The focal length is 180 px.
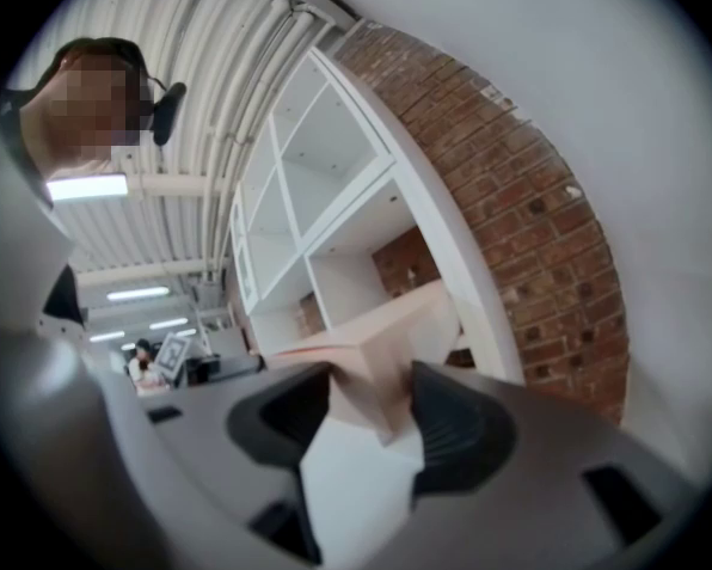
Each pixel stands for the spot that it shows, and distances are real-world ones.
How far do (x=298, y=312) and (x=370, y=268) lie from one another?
0.711 m

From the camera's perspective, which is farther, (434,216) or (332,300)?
(332,300)

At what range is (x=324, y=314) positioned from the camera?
14.95 inches

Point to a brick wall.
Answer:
(521,213)

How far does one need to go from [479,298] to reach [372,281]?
351 millimetres

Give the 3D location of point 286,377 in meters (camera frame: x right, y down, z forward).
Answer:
(-0.031, 0.041, 0.074)

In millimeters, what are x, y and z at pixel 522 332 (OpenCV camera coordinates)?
(426, 130, 352)

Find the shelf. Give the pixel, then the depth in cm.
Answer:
(330, 190), 54.0 cm

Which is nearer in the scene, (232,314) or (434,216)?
(434,216)

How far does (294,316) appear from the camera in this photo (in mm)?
1056

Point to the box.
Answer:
[382, 345]

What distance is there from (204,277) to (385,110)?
3924mm

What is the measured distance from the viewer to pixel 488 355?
0.560 feet

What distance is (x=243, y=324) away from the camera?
251.6cm

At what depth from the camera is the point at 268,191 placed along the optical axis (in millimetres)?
558

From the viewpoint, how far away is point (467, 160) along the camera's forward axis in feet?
1.244

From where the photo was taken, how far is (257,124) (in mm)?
981

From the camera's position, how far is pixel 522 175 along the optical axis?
11.58 inches

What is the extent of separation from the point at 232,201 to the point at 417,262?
1.970m

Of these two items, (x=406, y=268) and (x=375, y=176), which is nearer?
(x=375, y=176)
